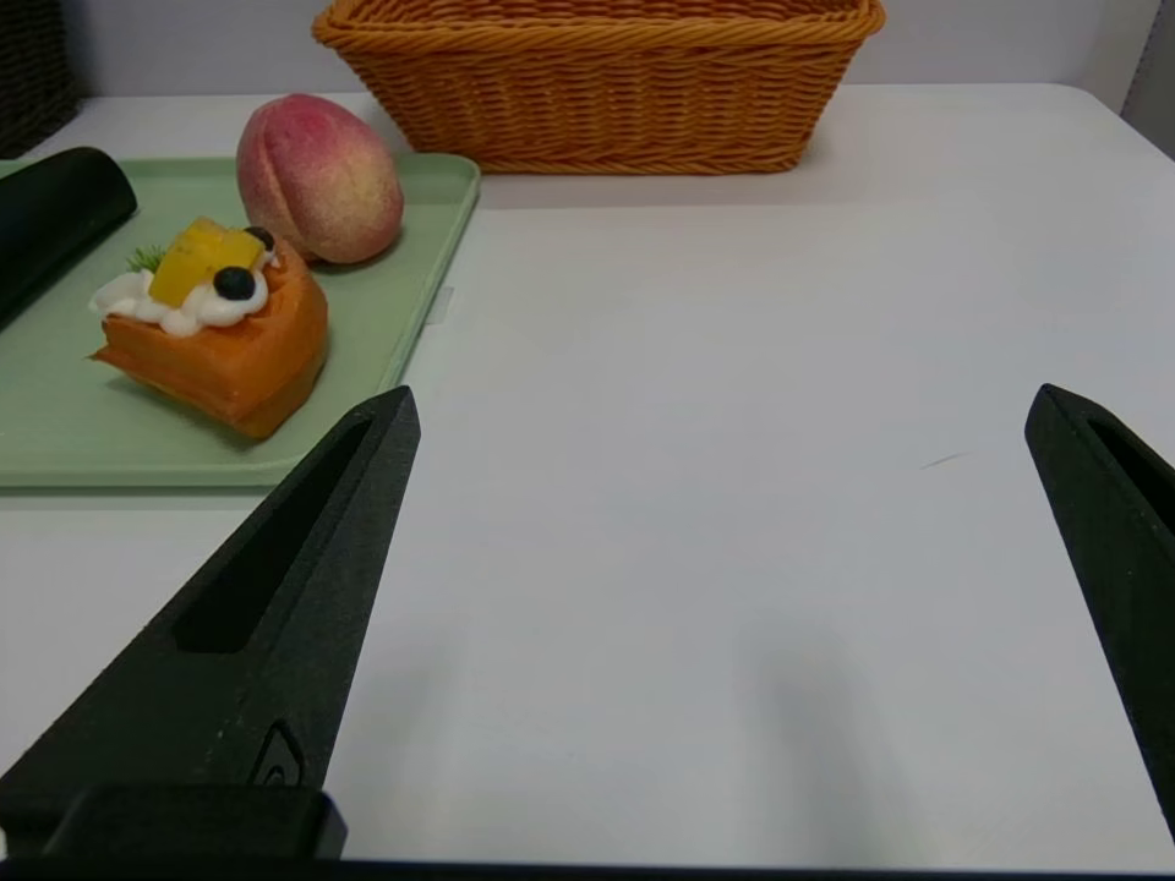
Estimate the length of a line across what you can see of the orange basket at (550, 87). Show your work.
True size ≈ 24.7 cm
Edges: (366, 86), (835, 86)
Size in pixels = 835 - 366 = 469 px
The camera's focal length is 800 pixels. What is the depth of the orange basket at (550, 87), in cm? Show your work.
Depth = focal length * true size / size in pixels = 800 * 24.7 / 469 = 42.1 cm
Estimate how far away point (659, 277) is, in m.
0.374
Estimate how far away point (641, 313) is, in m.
0.350
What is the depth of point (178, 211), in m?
0.432
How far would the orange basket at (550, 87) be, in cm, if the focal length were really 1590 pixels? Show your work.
Depth = focal length * true size / size in pixels = 1590 * 24.7 / 469 = 83.7 cm
